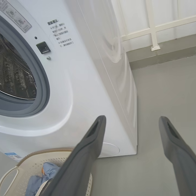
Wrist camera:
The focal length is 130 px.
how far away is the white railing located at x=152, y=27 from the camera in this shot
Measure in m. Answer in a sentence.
Relative to the camera, the white railing located at x=152, y=27 sits at a depth of 0.890m.
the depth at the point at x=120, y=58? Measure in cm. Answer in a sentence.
The distance from the camera to the point at x=120, y=58 is 50.4cm.
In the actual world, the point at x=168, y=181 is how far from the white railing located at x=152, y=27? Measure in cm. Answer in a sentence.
Going straight from the point at x=168, y=181 to the white railing located at x=152, y=27 covers 93.8cm.
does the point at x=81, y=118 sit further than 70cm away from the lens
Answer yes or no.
No.
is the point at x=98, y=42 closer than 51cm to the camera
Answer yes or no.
Yes.
